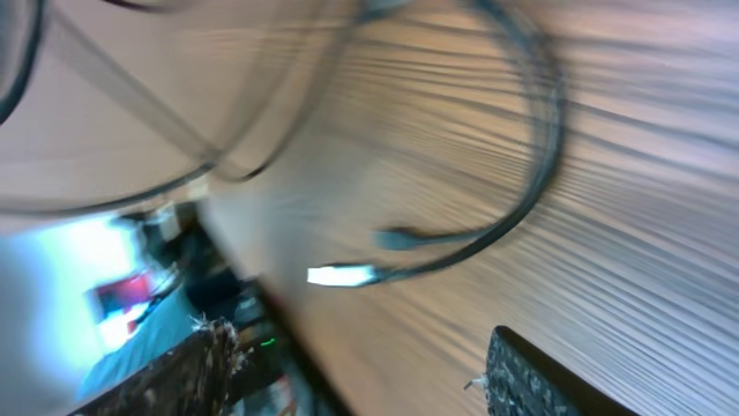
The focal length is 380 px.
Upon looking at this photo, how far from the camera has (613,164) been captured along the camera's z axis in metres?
0.131

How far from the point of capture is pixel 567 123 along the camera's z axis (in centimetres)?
14.2

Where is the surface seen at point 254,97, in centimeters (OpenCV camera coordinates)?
(-13.5, -13.2, 45.3)

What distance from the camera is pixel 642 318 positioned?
0.133 m

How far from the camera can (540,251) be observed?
163 mm

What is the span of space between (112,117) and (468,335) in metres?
0.788

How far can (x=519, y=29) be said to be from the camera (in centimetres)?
15.1

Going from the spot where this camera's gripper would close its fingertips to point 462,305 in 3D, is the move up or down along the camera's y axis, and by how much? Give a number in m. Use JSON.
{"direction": "down", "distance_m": 0.022}

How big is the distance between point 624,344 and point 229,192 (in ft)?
2.158

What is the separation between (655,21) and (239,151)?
534mm

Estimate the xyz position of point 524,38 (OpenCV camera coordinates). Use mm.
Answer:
(64, -67, 149)

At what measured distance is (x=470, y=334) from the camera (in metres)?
0.213

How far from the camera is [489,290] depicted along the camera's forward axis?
19.4 centimetres

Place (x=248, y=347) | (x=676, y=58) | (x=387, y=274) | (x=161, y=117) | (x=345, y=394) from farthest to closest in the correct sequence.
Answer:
(x=161, y=117) > (x=248, y=347) > (x=345, y=394) > (x=387, y=274) > (x=676, y=58)

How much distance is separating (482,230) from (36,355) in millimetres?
2669

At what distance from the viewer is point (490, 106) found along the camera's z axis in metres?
0.170

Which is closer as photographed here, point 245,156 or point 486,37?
point 486,37

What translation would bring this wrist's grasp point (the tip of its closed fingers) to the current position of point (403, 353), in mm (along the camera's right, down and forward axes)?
(28, 74, 183)

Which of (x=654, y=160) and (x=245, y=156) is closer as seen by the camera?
(x=654, y=160)

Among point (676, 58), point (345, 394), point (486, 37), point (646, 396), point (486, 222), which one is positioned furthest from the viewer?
point (345, 394)

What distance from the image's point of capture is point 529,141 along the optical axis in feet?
0.515

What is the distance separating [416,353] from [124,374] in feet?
1.054

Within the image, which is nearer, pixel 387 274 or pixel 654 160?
pixel 654 160

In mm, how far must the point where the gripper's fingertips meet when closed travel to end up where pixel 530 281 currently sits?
107

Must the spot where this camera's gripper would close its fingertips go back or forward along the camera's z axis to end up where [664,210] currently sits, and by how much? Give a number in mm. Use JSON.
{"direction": "forward", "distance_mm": 26}

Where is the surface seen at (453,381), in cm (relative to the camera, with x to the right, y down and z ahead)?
(5.5, 11.1, 23.5)

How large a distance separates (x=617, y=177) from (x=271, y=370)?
445mm
